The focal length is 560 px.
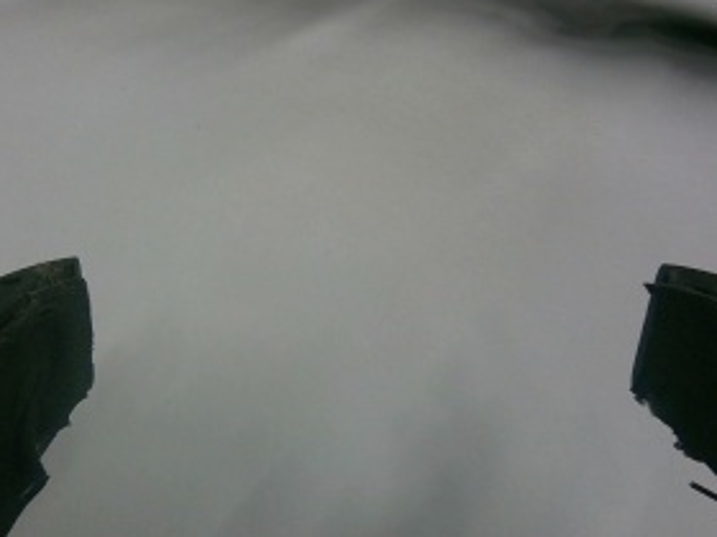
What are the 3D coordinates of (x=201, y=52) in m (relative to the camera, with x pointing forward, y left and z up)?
(0.264, 0.077, 0.106)

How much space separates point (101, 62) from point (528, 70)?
0.728ft

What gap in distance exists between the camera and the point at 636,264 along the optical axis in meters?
0.218

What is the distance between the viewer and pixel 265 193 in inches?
8.09

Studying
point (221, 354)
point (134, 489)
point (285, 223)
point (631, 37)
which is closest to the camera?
point (134, 489)

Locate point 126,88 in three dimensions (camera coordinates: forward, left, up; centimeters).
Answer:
(23.4, 10.2, 8.0)

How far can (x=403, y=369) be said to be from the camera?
166mm

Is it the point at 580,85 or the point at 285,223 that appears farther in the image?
the point at 580,85

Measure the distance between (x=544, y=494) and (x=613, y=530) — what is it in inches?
0.71

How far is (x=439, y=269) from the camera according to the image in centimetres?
19.7

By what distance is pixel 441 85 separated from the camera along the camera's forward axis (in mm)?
282

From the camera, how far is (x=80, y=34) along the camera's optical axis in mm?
257

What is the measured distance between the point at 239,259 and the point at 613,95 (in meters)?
0.234

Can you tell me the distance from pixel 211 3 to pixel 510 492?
0.929 feet

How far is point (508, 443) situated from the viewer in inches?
6.17

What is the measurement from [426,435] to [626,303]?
0.315 feet

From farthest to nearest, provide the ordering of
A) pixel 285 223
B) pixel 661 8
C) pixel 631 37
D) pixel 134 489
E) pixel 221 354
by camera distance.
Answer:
1. pixel 661 8
2. pixel 631 37
3. pixel 285 223
4. pixel 221 354
5. pixel 134 489

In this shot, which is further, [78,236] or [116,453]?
[78,236]

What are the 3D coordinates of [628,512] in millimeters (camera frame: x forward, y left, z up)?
(151, -69, -63)

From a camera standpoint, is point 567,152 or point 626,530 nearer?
point 626,530

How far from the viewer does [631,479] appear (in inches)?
6.19

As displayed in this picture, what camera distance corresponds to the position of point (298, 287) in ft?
0.585

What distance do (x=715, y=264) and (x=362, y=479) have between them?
0.562ft
